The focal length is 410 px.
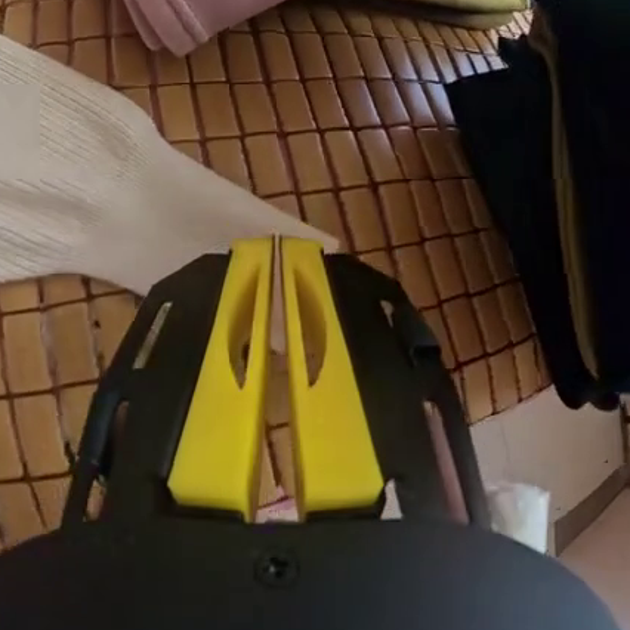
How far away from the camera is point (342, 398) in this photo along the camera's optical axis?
7.7cm

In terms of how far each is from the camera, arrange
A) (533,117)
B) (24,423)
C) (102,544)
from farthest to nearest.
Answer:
1. (533,117)
2. (24,423)
3. (102,544)

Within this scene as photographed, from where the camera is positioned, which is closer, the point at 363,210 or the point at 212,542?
the point at 212,542

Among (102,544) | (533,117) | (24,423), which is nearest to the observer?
(102,544)

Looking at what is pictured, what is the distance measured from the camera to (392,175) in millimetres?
258

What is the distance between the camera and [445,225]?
269mm

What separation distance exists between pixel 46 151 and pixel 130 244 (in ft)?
0.231

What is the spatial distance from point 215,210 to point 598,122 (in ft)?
0.697

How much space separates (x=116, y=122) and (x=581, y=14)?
0.876ft

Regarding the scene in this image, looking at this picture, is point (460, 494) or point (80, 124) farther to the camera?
point (80, 124)

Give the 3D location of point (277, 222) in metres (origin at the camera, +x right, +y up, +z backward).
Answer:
(-0.020, 0.049, -0.219)

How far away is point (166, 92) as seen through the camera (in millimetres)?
212

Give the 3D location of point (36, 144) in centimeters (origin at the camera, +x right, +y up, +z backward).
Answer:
(-14.8, 8.6, -17.5)

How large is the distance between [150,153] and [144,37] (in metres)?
0.062

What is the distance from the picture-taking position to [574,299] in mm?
221

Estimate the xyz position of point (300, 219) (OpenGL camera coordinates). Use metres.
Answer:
(-0.008, 0.054, -0.232)

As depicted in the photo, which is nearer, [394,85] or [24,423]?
[24,423]

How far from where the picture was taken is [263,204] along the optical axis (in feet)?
0.715

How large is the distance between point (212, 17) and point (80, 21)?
0.361ft

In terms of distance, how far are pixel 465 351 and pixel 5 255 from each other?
0.270 metres

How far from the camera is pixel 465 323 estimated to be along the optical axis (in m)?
0.265

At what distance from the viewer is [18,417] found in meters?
0.170

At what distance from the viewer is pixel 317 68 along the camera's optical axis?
25.0 cm
